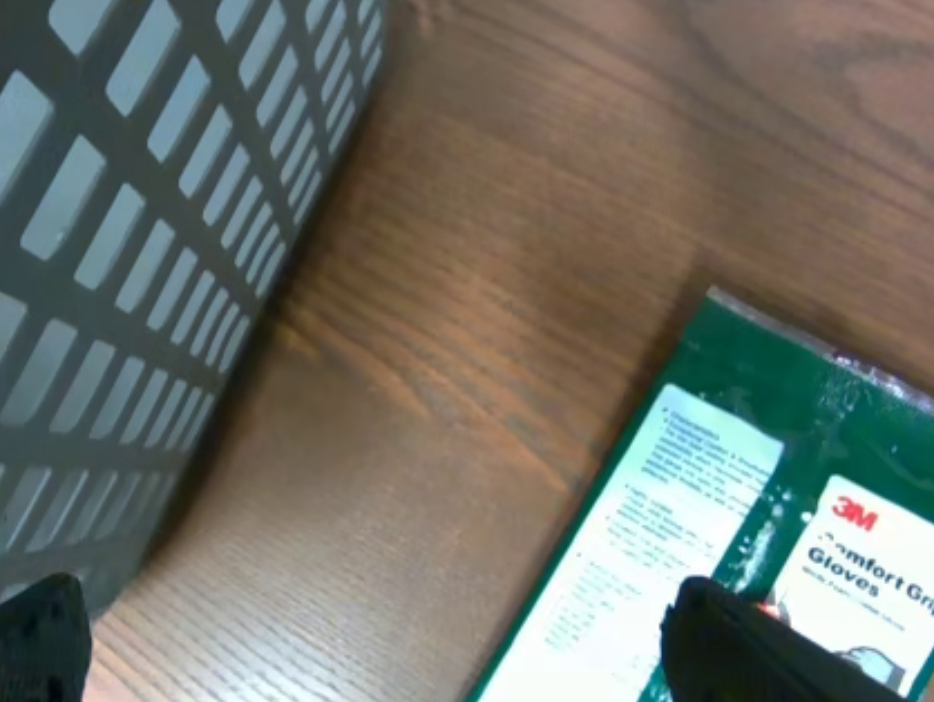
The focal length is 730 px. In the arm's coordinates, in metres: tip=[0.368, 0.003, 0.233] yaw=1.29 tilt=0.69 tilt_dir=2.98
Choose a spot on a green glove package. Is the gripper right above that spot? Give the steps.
Green glove package: at (798, 484)
Spot straight below the gripper: (417, 557)
Error right in the image ≈ 0.150 m
Error up in the image ≈ 0.031 m
Image right, in the arm's axes = (cos(yaw), sin(yaw)) = (cos(1.29), sin(1.29)) = (0.277, 0.961)
Image up, in the arm's axes = (-sin(yaw), cos(yaw)) = (-0.961, 0.277)
Move = error right × image right + error up × image up = 0.150 × (0.277, 0.961) + 0.031 × (-0.961, 0.277) = (0.012, 0.153) m
New position = tip + move = (0.368, 0.003) + (0.012, 0.153) = (0.380, 0.156) m
Length of the move = √(0.012² + 0.153²) = 0.153 m
Lined up (within 0.02 m)? 0.153 ≥ 0.02, so no
